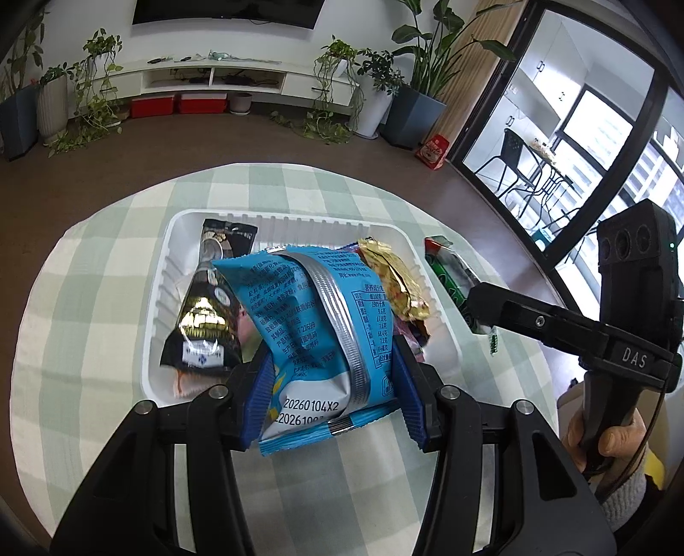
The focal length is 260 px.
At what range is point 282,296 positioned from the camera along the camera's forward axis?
0.330 ft

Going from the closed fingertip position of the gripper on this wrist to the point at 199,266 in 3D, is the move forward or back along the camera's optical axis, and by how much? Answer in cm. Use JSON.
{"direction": "forward", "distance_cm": 4.7}

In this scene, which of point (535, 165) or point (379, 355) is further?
point (535, 165)

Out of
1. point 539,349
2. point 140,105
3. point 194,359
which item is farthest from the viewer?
point 140,105

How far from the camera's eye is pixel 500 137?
2.084 meters

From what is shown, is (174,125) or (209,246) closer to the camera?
(209,246)

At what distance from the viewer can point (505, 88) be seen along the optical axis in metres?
1.583

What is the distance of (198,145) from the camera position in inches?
47.59

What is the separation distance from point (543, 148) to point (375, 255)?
11.549ft

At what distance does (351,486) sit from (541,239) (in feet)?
8.089

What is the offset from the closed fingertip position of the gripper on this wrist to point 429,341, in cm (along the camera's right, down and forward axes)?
(10.1, 3.7, 12.9)

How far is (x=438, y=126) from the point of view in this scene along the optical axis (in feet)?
6.667

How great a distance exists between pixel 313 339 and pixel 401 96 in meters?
2.260

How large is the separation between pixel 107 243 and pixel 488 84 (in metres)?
2.835

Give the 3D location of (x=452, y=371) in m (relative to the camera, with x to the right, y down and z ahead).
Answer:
(0.111, 0.091, 0.218)

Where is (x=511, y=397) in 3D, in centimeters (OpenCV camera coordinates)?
(22.6, 15.8, 25.4)

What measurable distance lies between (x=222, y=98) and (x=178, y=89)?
1.129ft

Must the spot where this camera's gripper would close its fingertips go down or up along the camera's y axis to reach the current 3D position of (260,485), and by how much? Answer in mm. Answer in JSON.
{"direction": "down", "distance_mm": 118}

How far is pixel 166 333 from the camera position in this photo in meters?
0.175

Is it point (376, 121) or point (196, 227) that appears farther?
point (376, 121)

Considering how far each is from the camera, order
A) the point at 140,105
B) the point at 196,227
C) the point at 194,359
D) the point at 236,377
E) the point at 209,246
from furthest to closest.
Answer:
the point at 140,105
the point at 196,227
the point at 209,246
the point at 194,359
the point at 236,377

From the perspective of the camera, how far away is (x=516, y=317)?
0.103 meters

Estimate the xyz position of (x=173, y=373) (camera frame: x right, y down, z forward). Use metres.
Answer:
(-0.116, 0.072, 0.157)

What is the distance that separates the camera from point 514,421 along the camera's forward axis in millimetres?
56

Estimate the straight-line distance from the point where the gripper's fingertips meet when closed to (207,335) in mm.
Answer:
81

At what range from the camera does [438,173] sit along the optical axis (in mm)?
2032

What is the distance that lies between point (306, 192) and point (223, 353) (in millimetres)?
282
